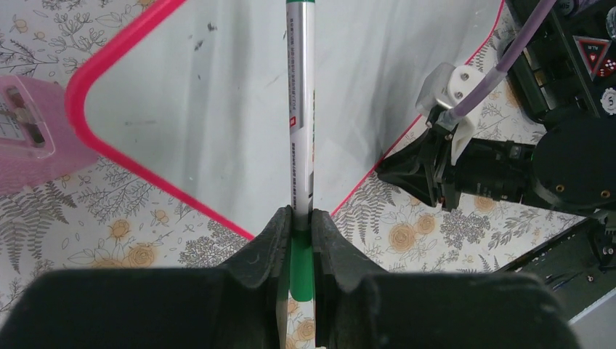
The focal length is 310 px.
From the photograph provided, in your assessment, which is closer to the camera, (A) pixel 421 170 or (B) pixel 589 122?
(B) pixel 589 122

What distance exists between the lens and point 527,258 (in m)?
0.484

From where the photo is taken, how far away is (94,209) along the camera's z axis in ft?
1.124

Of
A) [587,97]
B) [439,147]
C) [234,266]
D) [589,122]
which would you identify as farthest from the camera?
[587,97]

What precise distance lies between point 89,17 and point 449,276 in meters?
0.445

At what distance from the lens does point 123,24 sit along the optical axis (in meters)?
0.350

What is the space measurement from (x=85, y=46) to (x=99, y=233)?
0.207 m

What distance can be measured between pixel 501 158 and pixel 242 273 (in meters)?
0.286

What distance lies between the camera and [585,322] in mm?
504

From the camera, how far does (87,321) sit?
3.0cm

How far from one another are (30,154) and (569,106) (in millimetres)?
655

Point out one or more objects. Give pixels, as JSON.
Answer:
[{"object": "board", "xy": [203, 102]}]

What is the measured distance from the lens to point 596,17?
0.452 m

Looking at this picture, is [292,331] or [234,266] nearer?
[234,266]

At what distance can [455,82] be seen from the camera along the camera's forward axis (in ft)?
0.789

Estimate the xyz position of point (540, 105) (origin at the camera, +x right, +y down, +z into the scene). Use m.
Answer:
(0.346, -0.109, 0.462)

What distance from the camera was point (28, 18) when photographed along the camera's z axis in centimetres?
32.9

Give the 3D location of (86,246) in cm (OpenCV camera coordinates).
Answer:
(-24.5, 7.6, 34.1)
